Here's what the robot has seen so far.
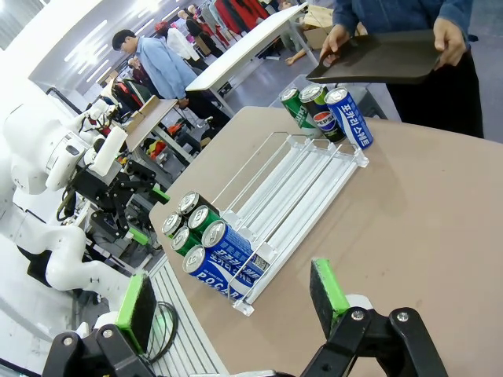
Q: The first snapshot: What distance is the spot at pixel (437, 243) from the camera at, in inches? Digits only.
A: 13.8
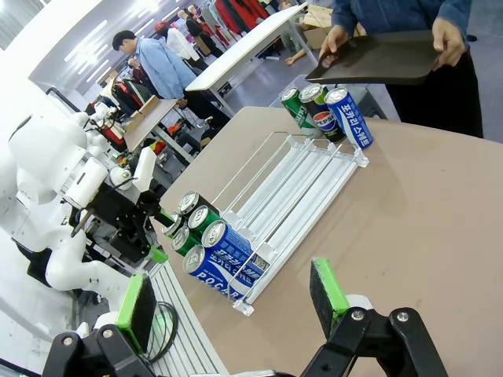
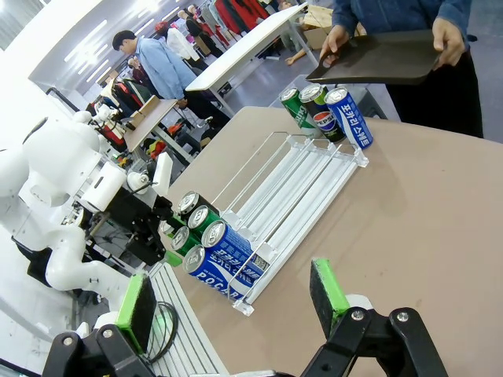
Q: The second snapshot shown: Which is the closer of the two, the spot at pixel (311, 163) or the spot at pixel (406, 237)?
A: spot at pixel (406, 237)
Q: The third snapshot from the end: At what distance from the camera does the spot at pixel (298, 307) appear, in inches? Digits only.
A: 17.3
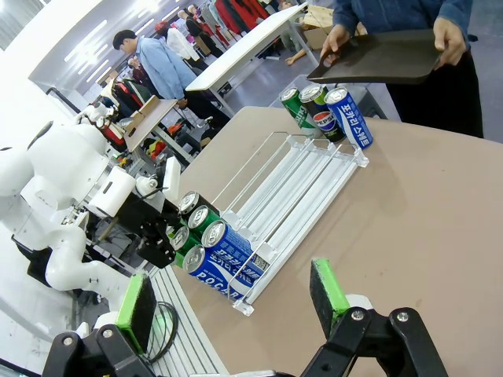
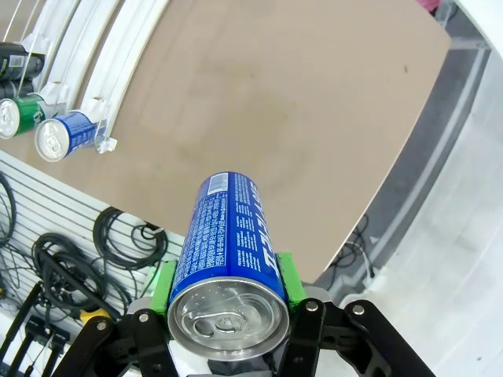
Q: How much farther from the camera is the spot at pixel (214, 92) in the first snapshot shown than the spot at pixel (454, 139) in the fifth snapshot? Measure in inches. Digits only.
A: 20.0
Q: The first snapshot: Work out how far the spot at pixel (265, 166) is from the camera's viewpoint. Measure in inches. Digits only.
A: 29.3
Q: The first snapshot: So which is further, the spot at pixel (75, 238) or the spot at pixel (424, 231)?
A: spot at pixel (75, 238)
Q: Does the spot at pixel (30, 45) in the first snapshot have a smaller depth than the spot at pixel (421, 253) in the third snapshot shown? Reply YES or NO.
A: NO
